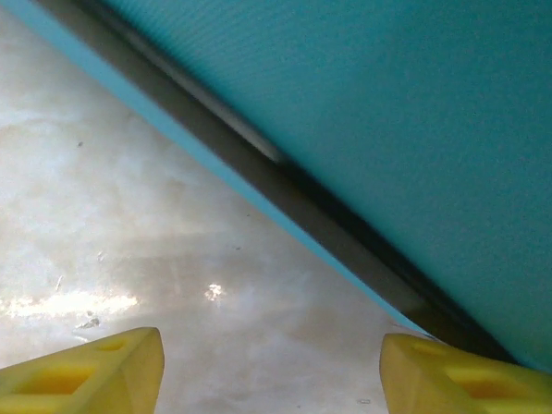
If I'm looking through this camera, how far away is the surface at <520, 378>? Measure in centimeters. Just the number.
6.7
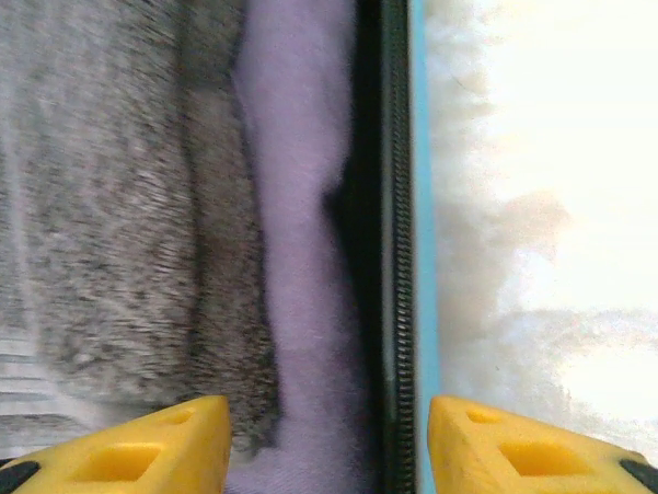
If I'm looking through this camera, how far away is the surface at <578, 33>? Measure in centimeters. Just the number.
20.4
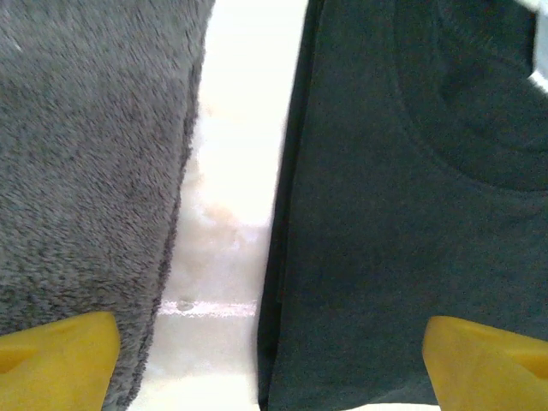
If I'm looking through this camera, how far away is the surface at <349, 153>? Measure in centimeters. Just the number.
17.2
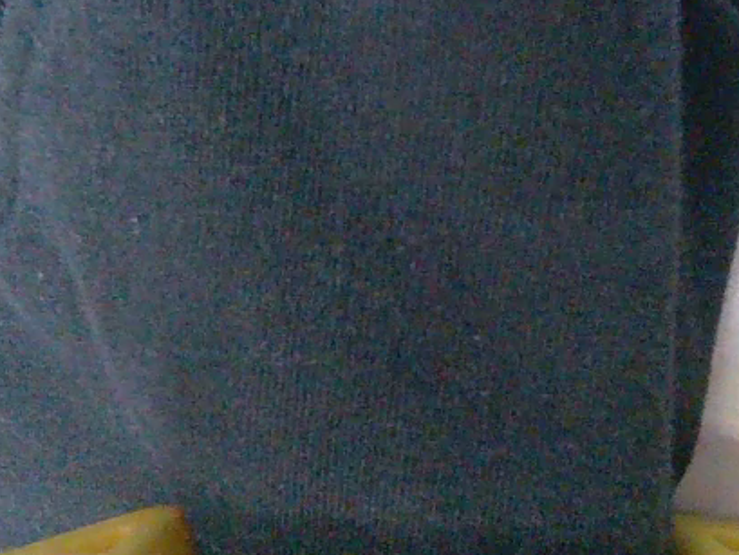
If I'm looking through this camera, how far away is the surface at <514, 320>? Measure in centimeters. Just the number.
6.5
